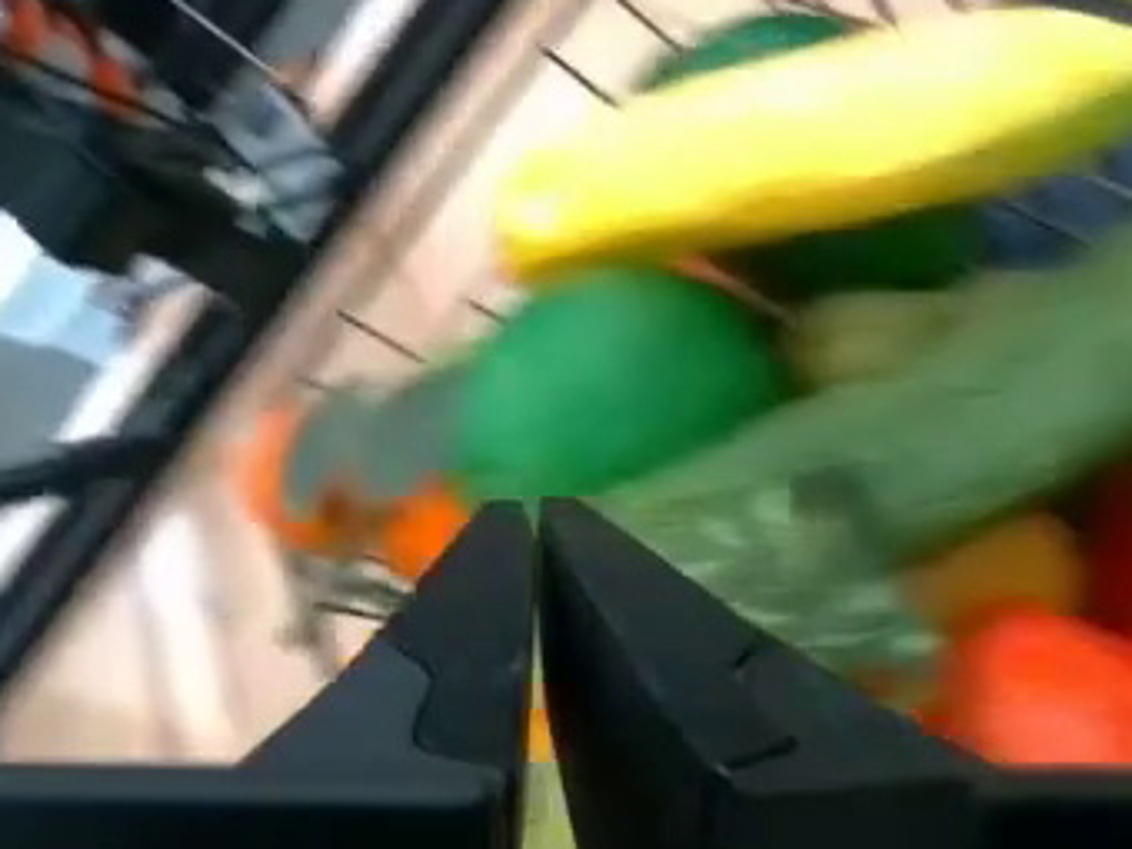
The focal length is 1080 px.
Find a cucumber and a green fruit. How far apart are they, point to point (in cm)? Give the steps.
Cucumber: at (967, 434), depth ≈ 17.8 cm
Green fruit: at (627, 367), depth ≈ 21.6 cm
Difference in the image plane ≈ 5.0 cm
Depth difference = 21.6 - 17.8 = 3.8 cm
Total distance = sqrt(difference in the image plane^2 + depth difference^2) = sqrt(5.0^2 + 3.8^2) = 6.3 cm
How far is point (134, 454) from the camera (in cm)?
66.9
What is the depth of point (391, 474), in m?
0.257
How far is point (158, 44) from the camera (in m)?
3.663
